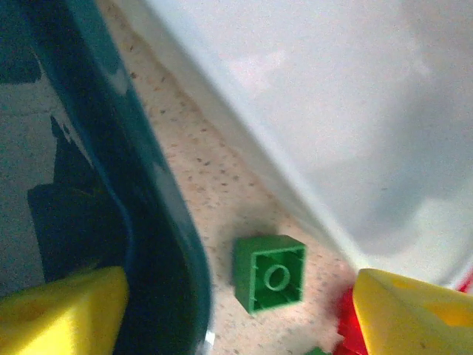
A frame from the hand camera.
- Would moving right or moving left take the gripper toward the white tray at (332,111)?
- Right
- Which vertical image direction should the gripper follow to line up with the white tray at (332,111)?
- Up
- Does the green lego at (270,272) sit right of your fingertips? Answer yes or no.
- Yes
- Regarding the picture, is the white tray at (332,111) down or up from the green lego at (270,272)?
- Up
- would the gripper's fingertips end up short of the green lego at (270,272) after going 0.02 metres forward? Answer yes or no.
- Yes
